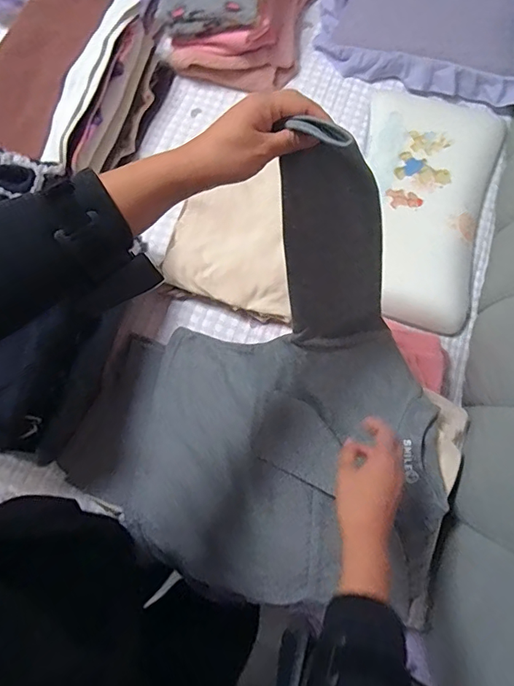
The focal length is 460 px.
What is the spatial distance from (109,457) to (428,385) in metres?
0.514

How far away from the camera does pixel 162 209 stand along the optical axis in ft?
1.276

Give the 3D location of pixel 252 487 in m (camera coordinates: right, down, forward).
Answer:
(-0.002, 0.197, 0.707)

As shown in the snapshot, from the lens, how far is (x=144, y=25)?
0.880 metres

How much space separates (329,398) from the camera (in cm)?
67.4

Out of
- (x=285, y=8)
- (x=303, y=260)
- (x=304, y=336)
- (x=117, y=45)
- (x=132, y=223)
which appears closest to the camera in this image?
(x=132, y=223)

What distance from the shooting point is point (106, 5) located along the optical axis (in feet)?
2.679

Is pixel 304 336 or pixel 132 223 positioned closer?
pixel 132 223

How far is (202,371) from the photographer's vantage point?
2.664 feet

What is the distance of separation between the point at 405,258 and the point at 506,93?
0.452 m

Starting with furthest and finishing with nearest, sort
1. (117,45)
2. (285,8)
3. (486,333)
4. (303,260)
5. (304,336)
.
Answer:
(285,8)
(117,45)
(486,333)
(304,336)
(303,260)

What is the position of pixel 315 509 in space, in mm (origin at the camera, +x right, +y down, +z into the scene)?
(82, 217, 667)

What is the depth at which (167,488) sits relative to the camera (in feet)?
2.553

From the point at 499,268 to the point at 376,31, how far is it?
2.168 ft

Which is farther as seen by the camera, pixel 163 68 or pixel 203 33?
pixel 163 68

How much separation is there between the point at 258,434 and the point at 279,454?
47 mm

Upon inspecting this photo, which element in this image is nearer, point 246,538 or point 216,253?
point 246,538

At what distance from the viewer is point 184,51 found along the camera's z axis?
0.905 meters

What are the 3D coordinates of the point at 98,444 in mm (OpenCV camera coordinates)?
(-249, 152, 810)

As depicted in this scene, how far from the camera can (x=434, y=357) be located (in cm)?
72.4

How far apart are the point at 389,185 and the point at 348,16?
1.538 feet

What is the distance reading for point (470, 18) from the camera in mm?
888

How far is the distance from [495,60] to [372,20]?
315 millimetres
